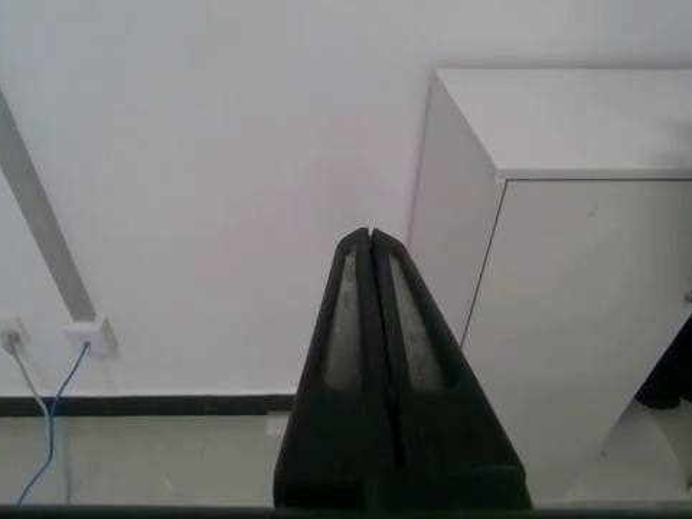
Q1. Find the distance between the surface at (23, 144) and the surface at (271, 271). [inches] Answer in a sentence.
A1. Between the surface at (23, 144) and the surface at (271, 271), the distance is 16.2 inches.

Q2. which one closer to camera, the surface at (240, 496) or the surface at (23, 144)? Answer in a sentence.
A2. Between the surface at (240, 496) and the surface at (23, 144), the one more in the foreground is the surface at (23, 144).

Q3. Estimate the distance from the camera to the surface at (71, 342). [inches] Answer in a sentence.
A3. In this image, the depth of the surface at (71, 342) is roughly 34.7 inches.

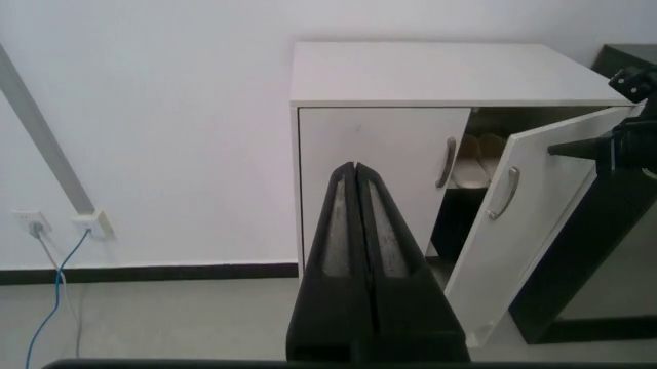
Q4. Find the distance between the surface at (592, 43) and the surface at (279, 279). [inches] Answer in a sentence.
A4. Between the surface at (592, 43) and the surface at (279, 279), the distance is 42.1 inches.

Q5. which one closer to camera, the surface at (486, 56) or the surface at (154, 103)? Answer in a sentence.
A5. Between the surface at (486, 56) and the surface at (154, 103), the one more in the foreground is the surface at (486, 56).

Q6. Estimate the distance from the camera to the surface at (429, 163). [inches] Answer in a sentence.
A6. In this image, the depth of the surface at (429, 163) is roughly 21.6 inches.

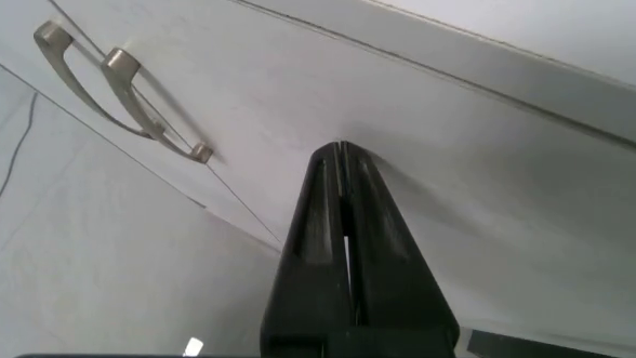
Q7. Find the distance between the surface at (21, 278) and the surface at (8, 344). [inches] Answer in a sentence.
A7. Between the surface at (21, 278) and the surface at (8, 344), the distance is 6.4 inches.

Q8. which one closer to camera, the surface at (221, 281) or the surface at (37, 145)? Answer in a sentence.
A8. Between the surface at (221, 281) and the surface at (37, 145), the one more in the foreground is the surface at (221, 281).

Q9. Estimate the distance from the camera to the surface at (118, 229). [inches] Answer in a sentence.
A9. In this image, the depth of the surface at (118, 229) is roughly 36.3 inches.

